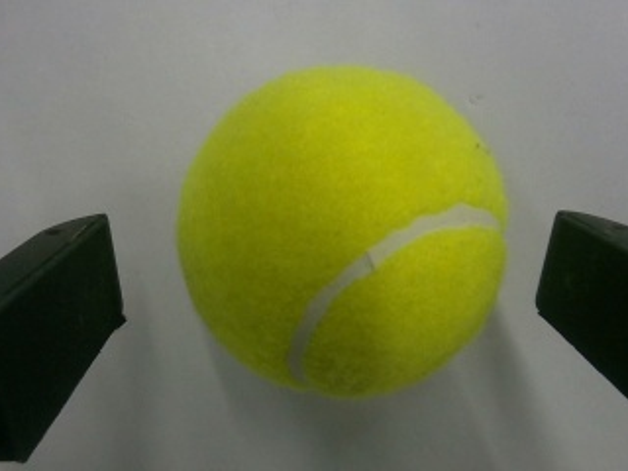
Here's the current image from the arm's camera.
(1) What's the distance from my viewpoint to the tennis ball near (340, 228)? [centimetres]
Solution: 6.1cm
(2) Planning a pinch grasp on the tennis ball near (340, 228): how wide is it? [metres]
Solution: 0.057m
